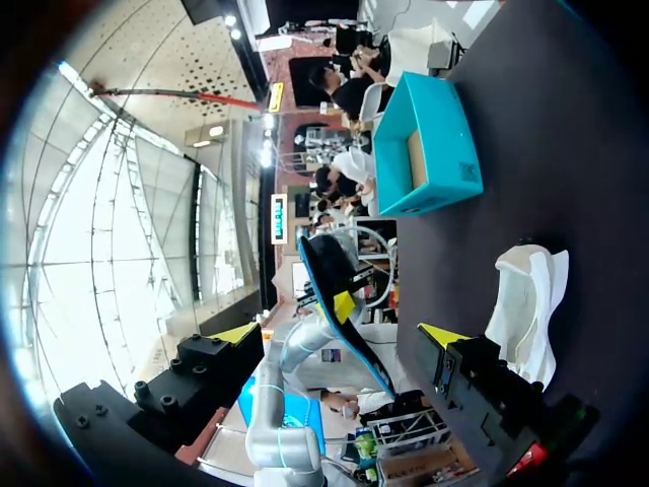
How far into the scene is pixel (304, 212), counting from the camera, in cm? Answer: It's about 698.9 cm away.
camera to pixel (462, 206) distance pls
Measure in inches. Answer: It's 17.4 in away.
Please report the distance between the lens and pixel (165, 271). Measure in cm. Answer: About 403.1 cm.
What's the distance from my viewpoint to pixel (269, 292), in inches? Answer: Pixel (269, 292) sits about 281.2 in away.
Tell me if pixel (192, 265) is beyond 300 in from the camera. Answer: no
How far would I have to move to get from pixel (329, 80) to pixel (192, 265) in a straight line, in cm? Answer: About 579.4 cm apart.
